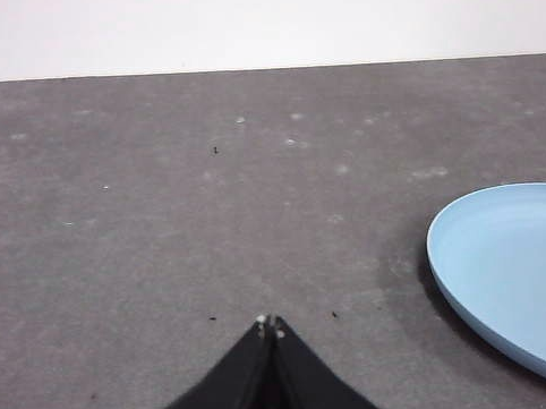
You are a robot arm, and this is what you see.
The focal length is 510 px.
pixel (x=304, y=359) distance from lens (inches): 4.1
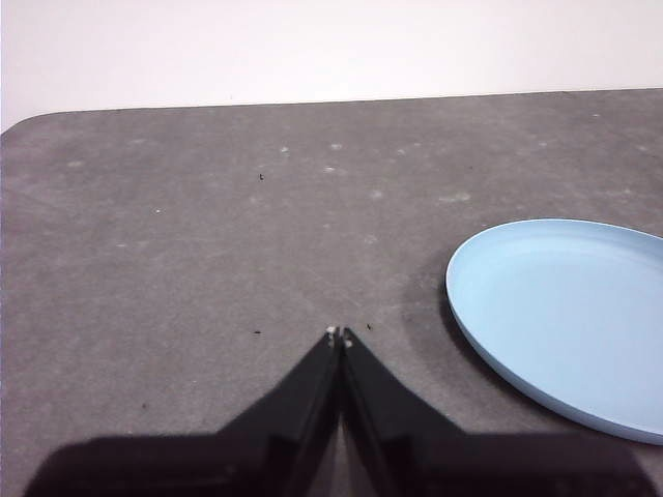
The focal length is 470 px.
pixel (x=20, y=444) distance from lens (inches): 9.2
